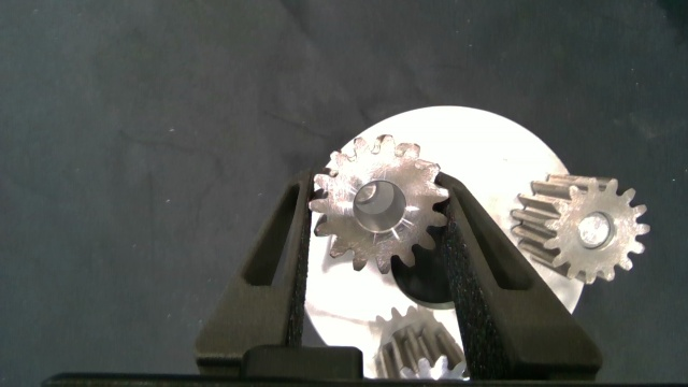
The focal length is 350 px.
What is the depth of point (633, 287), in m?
0.18
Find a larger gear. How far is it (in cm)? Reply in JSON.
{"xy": [369, 225], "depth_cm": 11.0}
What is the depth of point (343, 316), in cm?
16.7
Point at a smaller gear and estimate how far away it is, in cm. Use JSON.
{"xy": [578, 227], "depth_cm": 14.8}
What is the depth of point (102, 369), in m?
0.17
